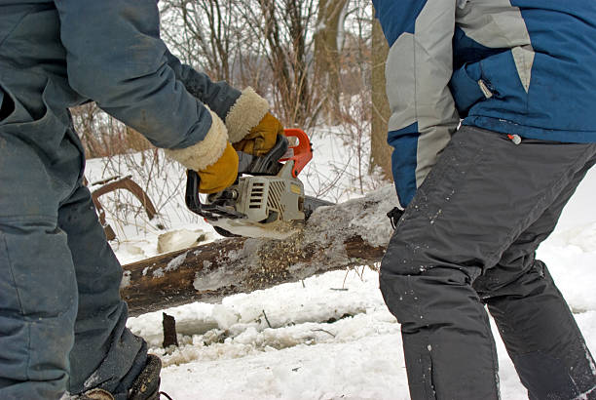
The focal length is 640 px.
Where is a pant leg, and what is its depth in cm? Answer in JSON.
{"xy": [97, 305], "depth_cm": 183.9}
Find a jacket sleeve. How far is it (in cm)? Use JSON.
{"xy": [223, 100], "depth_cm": 209.7}
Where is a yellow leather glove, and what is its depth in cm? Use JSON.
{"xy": [261, 137], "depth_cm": 213.3}
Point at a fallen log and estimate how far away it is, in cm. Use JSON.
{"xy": [263, 257], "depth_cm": 229.0}
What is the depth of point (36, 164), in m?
1.535
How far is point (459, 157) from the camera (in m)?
1.594
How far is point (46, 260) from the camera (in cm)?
152.8
